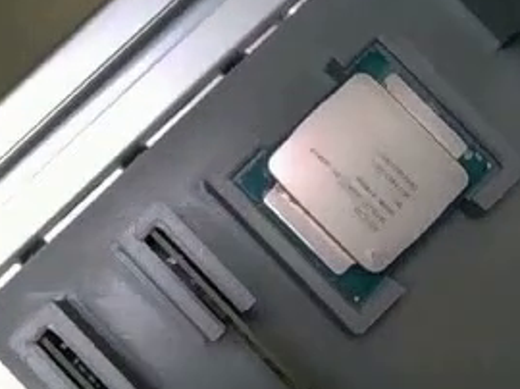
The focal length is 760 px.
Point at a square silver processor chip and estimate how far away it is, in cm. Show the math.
Pixel: (361, 162)
Edges: (316, 108), (431, 223)
Size in pixels = sqrt((431 - 316)^2 + (223 - 108)^2) = 163 px
Actual size: about 4.2 cm
Depth = focal length * actual size / size in pixels = 760 * 4.2 / 163 = 19.6 cm
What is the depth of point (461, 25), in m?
0.212
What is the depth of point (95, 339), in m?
0.191
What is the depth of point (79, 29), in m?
0.220
